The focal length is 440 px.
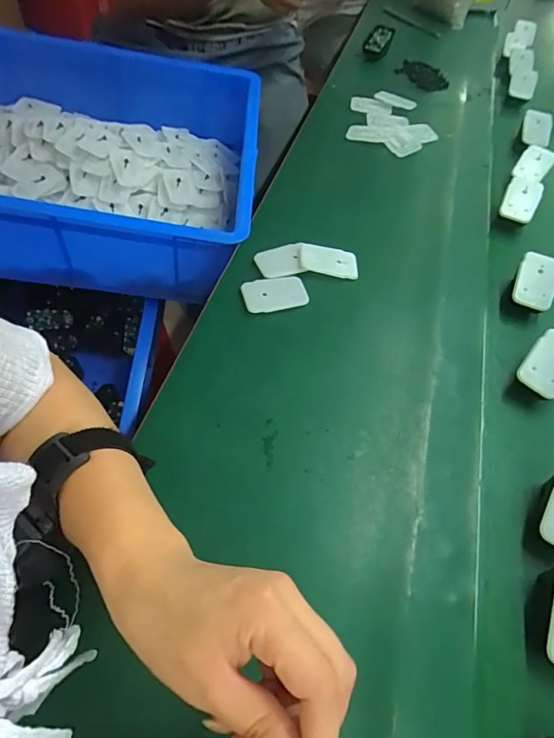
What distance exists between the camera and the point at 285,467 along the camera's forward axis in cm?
37.8

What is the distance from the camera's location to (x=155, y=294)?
2.019 ft

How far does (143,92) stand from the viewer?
0.692 meters

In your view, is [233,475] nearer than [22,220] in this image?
Yes

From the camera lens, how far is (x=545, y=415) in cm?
42.8

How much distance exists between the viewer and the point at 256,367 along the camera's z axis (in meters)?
0.438

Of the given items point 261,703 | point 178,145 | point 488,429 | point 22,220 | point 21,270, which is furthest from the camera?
point 178,145

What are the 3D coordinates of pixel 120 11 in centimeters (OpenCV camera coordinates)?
(-31.2, -71.3, 87.6)

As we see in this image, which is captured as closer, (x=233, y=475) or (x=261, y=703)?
(x=261, y=703)

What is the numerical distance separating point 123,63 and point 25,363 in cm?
60.0

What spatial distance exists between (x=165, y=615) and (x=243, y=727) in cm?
5.6

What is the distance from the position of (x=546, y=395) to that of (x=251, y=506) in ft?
0.970

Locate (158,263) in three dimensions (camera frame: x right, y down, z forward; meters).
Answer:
(-0.152, -0.136, 0.566)

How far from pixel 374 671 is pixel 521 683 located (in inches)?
4.04

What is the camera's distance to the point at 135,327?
2.365ft

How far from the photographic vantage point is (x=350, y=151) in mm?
661

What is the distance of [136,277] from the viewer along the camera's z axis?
589 millimetres

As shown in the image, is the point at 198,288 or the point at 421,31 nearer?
the point at 198,288

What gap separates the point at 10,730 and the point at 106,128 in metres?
0.712

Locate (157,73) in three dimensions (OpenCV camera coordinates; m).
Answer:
(-0.180, -0.445, 0.660)

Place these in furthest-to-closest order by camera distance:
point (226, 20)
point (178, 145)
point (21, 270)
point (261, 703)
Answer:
point (226, 20) → point (178, 145) → point (21, 270) → point (261, 703)

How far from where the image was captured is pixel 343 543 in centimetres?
34.3

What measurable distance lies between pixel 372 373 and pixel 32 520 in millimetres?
306
